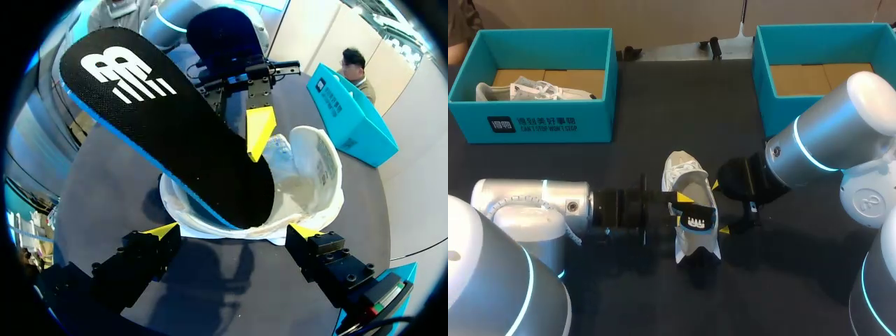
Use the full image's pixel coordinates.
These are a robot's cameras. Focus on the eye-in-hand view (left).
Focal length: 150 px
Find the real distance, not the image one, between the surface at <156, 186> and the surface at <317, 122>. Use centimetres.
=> Just about 45.8 cm.
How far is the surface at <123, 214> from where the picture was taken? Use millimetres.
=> It's roughly 177 mm from the lens.
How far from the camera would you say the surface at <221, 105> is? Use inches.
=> I'd say 5.2 in.
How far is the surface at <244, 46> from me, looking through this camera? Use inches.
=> I'd say 4.4 in.
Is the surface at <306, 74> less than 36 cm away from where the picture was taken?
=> no
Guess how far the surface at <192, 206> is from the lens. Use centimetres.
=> 11.6 cm.
